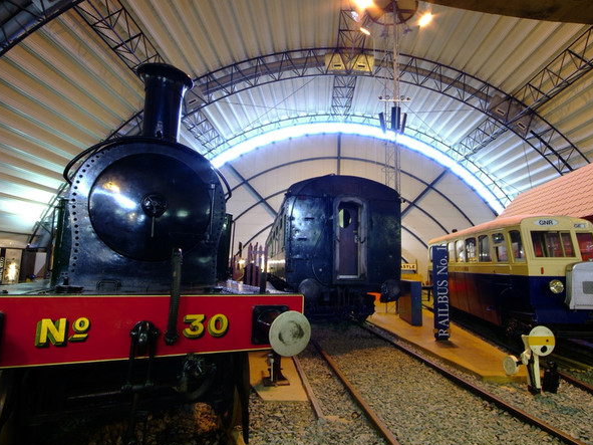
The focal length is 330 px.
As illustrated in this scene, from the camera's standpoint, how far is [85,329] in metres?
2.26

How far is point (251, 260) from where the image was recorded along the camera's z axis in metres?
5.13

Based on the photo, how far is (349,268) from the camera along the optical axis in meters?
6.76

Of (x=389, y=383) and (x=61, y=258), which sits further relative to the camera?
(x=389, y=383)

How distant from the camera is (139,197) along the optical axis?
2.91m

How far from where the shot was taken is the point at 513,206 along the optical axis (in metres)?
11.7

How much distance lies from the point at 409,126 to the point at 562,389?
17386mm

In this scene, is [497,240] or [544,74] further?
[544,74]

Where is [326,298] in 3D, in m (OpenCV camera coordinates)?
(0.63, 1.52, 6.57)

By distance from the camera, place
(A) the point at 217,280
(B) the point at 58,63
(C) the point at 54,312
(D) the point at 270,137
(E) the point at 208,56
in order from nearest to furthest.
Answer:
(C) the point at 54,312 → (A) the point at 217,280 → (B) the point at 58,63 → (E) the point at 208,56 → (D) the point at 270,137

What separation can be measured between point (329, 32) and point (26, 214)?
45.9 ft

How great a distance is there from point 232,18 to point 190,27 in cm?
144

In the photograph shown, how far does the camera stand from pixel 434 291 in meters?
6.45

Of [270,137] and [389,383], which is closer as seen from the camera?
[389,383]

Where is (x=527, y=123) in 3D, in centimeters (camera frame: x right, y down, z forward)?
(1026, -441, 1362)

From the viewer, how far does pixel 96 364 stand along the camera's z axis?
8.69 feet

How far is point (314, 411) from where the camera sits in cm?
361

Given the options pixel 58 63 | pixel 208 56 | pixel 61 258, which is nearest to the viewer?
pixel 61 258

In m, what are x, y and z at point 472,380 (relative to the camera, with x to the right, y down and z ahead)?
(2.50, 2.23, 4.45)

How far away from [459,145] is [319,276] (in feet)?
51.6

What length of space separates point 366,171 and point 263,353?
52.9 feet

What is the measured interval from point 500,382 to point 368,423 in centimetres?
232

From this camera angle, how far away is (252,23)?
1195 centimetres
